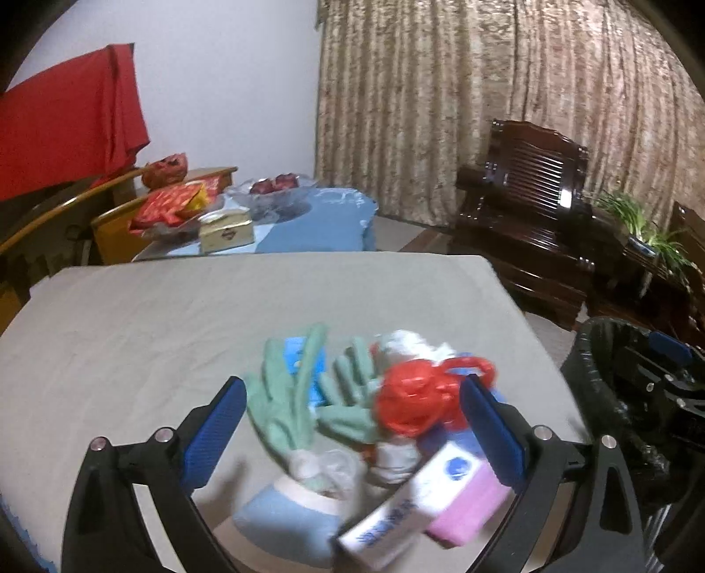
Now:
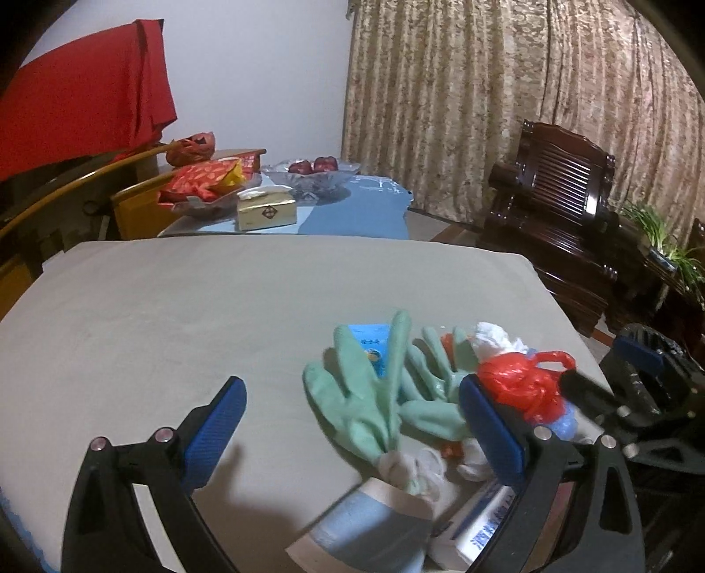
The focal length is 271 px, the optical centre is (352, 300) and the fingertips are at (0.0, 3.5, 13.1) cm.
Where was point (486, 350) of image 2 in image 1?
[396, 357]
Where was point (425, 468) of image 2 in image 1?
[329, 467]
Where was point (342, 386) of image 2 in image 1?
[267, 393]
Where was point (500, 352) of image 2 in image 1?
[409, 358]
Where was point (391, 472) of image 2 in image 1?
[297, 469]
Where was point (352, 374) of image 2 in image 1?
[274, 382]
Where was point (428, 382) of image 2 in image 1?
[349, 388]
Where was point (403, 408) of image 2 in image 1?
[319, 412]
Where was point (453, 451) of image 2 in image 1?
[370, 453]
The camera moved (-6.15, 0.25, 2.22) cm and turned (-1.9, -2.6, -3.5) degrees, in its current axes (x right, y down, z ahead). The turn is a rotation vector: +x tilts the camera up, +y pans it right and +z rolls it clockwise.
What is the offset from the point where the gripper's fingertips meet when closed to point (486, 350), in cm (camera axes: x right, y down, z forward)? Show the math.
Match in image 1: (396, 357)
Lens distortion: too large to triangulate
Estimated depth: about 19.3 cm
Right of the camera: about 10.6 cm
Down from the camera: about 3.9 cm
From the fingertips = (right, down, depth) - fingertips = (10.6, 3.9, 19.3) - (0.0, 3.5, 13.1) = (10.6, 0.4, 6.2) cm
Would closing now pinch that exact spot? no
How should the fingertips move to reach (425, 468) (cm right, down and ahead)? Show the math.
Match in image 1: (329, 467)
Lens distortion: too large to triangulate
Estimated depth: about 15.0 cm
Right of the camera: about 4.8 cm
Down from the camera: about 11.2 cm
From the fingertips = (right, down, depth) - fingertips = (4.8, 11.2, 15.0) - (0.0, 3.5, 13.1) = (4.8, 7.7, 1.9) cm
Would closing now pinch that exact spot? no
